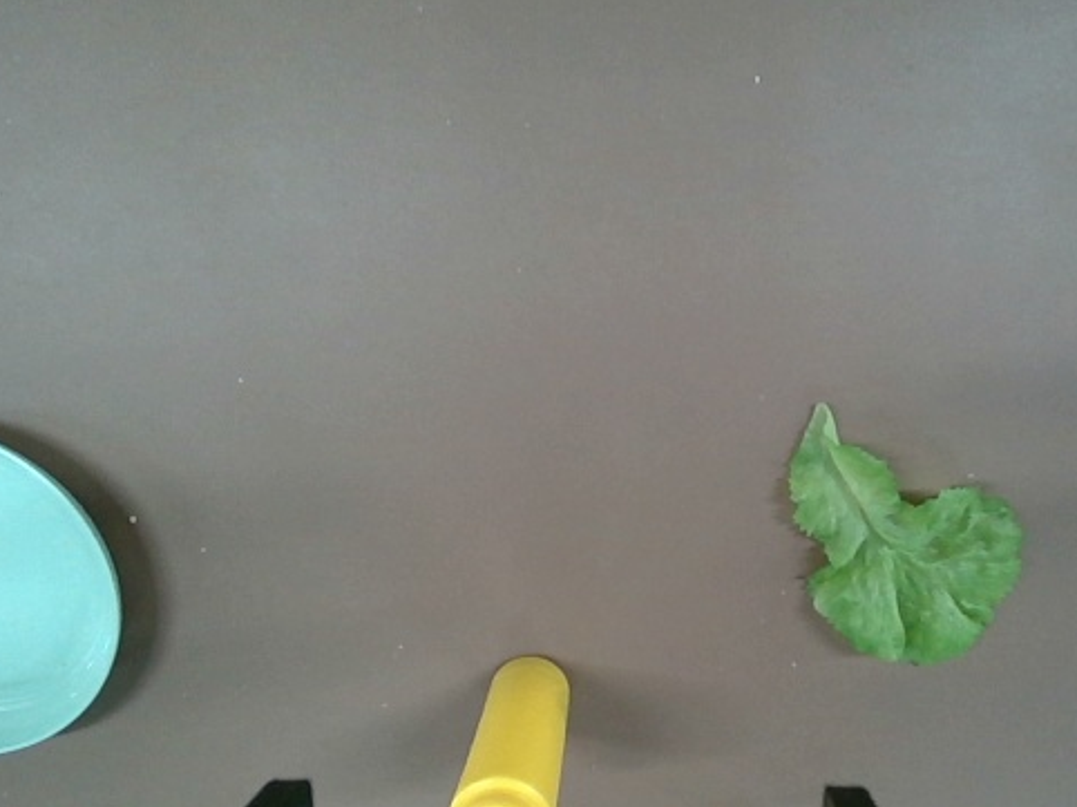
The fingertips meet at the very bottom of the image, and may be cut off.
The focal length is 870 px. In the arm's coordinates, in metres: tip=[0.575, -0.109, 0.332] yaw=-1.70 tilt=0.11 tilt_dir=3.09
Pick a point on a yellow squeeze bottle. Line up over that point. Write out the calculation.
Yellow squeeze bottle: at (506, 799)
Going straight down, the gripper lands at: (602, 465)
Gap right in the picture ≈ -0.044 m
Gap up in the picture ≈ -0.123 m
Picture right, in the arm's axes = (cos(yaw), sin(yaw)) = (cos(-1.70), sin(-1.70)) = (-0.129, -0.992)
Picture up, in the arm's axes = (-sin(yaw), cos(yaw)) = (0.992, -0.129)
Move = gap right · picture right + gap up · picture up = -0.044 · (-0.129, -0.992) + (-0.123) · (0.992, -0.129) = (-0.116, 0.060) m
New position = tip + move = (0.575, -0.109) + (-0.116, 0.060) = (0.459, -0.049) m
Length of the move = √((-0.116)² + 0.060²) = 0.131 m
Lined up already (within 0.02 m)? 0.131 ≥ 0.02, so no
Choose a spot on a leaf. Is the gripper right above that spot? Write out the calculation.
Leaf: at (912, 582)
Going straight down, the gripper lands at: (602, 465)
Gap right in the picture ≈ 0.175 m
Gap up in the picture ≈ -0.069 m
Picture right, in the arm's axes = (cos(yaw), sin(yaw)) = (cos(-1.70), sin(-1.70)) = (-0.129, -0.992)
Picture up, in the arm's axes = (-sin(yaw), cos(yaw)) = (0.992, -0.129)
Move = gap right · picture right + gap up · picture up = 0.175 · (-0.129, -0.992) + (-0.069) · (0.992, -0.129) = (-0.091, -0.165) m
New position = tip + move = (0.575, -0.109) + (-0.091, -0.165) = (0.484, -0.274) m
Length of the move = √((-0.091)² + (-0.165)²) = 0.188 m
Lined up (within 0.02 m)? 0.188 ≥ 0.02, so no
